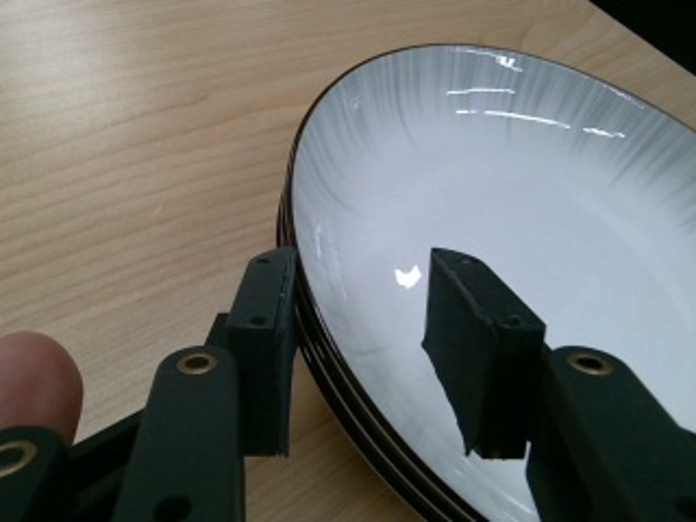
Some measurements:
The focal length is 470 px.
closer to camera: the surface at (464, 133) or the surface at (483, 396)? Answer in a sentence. Between the surface at (464, 133) and the surface at (483, 396), the one more in the foreground is the surface at (483, 396).
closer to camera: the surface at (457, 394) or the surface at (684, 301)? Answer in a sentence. Between the surface at (457, 394) and the surface at (684, 301), the one more in the foreground is the surface at (457, 394).
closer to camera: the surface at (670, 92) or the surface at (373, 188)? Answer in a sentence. Between the surface at (670, 92) and the surface at (373, 188), the one more in the foreground is the surface at (373, 188).
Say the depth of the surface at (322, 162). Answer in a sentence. In camera coordinates, the surface at (322, 162) has a depth of 14.0 cm.
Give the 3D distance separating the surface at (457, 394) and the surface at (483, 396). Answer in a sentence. As the crow flies, the surface at (457, 394) to the surface at (483, 396) is 1.0 cm.
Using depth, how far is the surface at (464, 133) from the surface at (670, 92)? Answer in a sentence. From the surface at (464, 133) to the surface at (670, 92) it is 22.1 cm.
